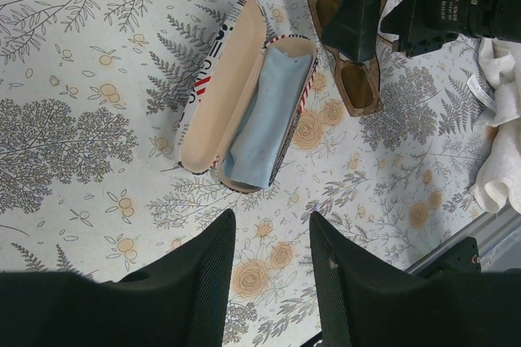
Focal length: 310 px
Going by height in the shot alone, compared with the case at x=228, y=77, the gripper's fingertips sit lower.
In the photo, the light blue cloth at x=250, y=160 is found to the left of the gripper.
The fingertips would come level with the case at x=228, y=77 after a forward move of 178 mm.
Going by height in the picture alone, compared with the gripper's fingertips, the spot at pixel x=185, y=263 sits lower.
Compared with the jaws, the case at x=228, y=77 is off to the left.
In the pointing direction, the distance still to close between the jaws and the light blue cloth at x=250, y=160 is 105 mm.
